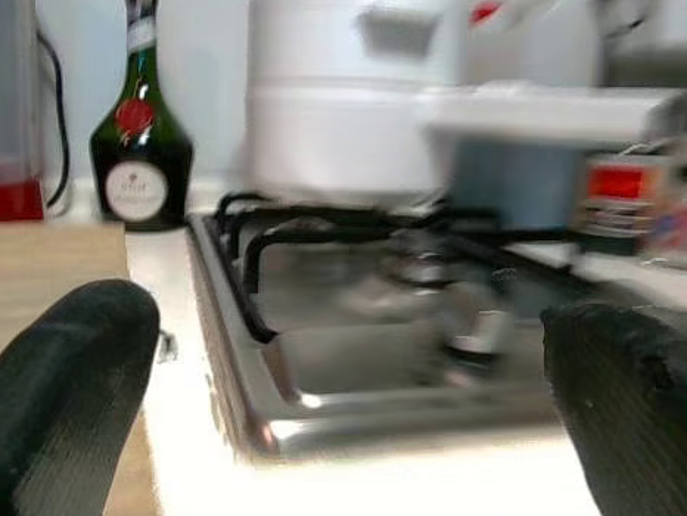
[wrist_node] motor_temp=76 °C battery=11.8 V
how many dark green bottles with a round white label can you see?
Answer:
there's one dark green bottle with a round white label.
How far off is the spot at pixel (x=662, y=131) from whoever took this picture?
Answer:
378 millimeters
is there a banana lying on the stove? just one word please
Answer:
no
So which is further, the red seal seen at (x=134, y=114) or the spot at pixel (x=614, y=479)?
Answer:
The red seal seen at (x=134, y=114)
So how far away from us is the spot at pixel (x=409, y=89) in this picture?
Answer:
464 millimeters
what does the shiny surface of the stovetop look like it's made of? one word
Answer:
metal
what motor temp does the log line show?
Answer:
76 °c
